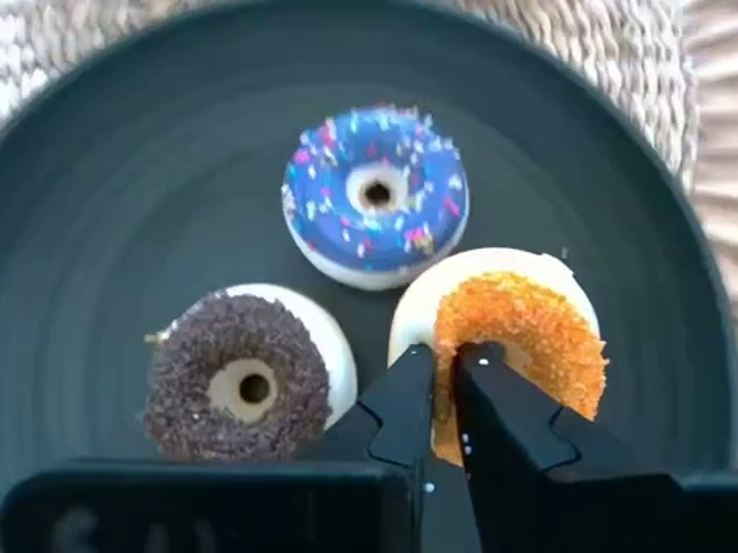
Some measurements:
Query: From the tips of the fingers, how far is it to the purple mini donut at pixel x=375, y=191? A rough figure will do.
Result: 0.05 m
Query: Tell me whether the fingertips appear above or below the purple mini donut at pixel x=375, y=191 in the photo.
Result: below
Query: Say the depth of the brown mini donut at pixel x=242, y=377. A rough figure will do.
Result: 0.12 m
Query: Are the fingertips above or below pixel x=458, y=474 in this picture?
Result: above
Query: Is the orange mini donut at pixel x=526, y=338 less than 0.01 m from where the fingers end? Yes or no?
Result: no
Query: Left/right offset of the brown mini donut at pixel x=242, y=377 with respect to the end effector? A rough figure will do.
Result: left: 0.04 m
